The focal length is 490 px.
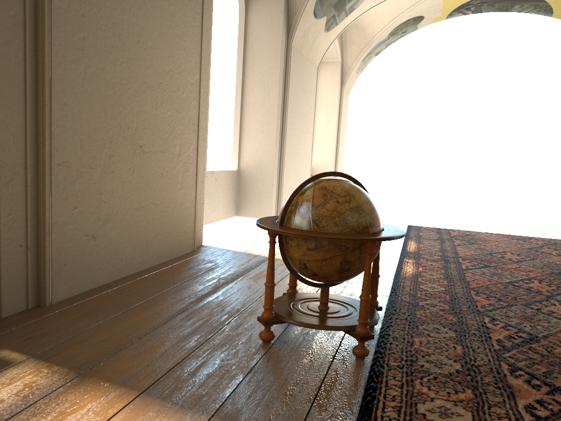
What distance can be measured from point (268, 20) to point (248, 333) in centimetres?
896

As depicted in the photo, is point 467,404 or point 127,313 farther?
point 127,313

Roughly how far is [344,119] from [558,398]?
17.5 metres

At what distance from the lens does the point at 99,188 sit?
17.1 feet

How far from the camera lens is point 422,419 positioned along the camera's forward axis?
2.94 metres

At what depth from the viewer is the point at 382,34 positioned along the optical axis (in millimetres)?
17818

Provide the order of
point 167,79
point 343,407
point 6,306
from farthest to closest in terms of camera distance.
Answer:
point 167,79 → point 6,306 → point 343,407

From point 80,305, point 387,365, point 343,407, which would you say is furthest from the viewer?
point 80,305

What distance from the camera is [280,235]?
3.97 meters

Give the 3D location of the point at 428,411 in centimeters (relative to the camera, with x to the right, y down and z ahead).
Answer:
(92, 120, 303)

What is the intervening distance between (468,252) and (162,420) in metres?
7.22

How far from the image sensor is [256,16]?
11.3 metres

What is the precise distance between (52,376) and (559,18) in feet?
68.2

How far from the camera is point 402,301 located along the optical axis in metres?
5.39

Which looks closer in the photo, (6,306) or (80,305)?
(6,306)

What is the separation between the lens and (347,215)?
12.4ft

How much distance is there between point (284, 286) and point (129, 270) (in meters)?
1.89

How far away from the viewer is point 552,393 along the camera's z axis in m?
3.38

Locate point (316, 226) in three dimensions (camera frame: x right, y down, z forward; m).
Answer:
(0.28, 0.05, 3.79)

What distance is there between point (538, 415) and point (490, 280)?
3.79m

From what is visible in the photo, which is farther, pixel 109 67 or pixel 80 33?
pixel 109 67

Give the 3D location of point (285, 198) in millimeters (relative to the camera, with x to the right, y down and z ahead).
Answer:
(133, -565, 12447)

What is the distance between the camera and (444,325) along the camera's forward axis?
4671mm
